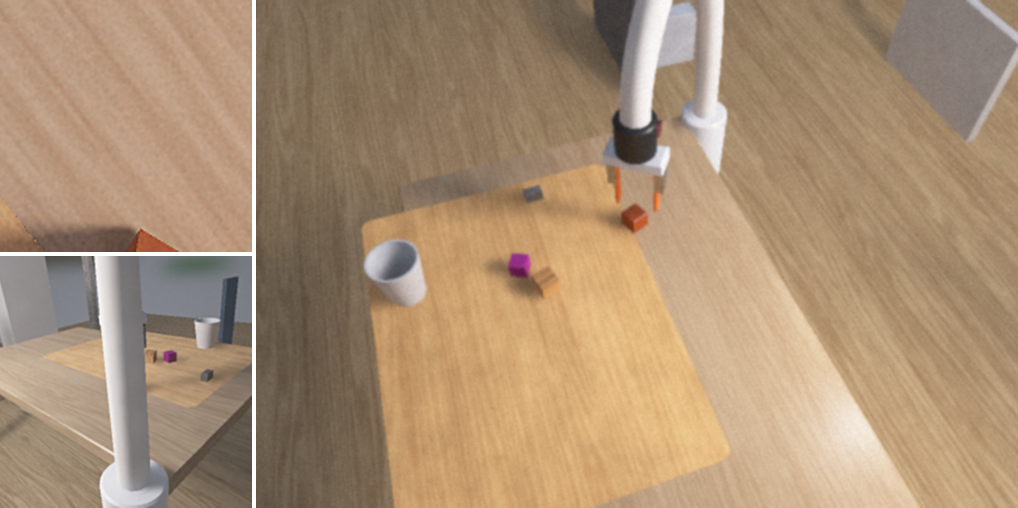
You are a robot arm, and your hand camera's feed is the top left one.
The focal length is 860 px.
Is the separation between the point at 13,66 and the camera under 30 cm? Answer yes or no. yes
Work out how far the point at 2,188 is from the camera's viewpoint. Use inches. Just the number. 6.1
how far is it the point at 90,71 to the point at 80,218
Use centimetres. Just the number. 2.7
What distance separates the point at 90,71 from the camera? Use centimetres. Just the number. 14.8
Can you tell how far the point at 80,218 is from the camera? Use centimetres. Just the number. 15.4
